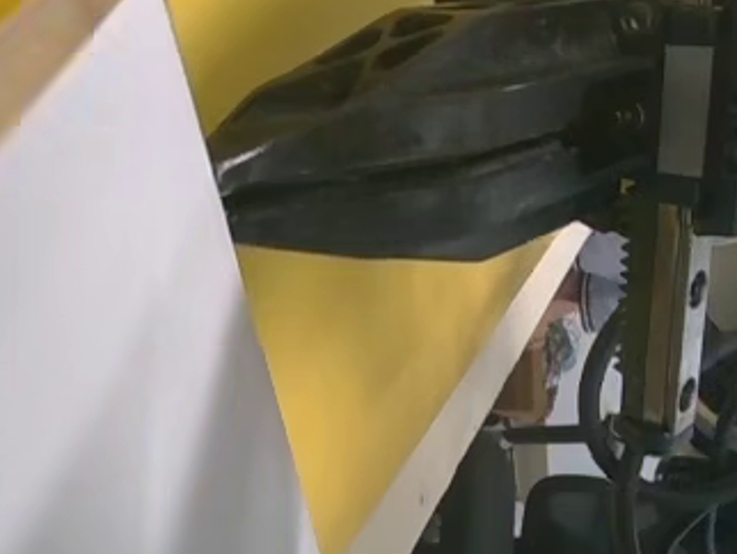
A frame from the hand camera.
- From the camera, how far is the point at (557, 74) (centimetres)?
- Close to 11.4 cm.
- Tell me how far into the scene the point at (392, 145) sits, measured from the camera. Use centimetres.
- Approximately 9.8 cm.
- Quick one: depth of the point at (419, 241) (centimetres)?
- I'd estimate 10.7 cm.
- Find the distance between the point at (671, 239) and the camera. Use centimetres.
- That's 14.3 cm.
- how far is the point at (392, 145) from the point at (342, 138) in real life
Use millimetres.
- Straight line: 6 mm.
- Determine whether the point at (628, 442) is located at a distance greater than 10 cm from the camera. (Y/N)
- Y
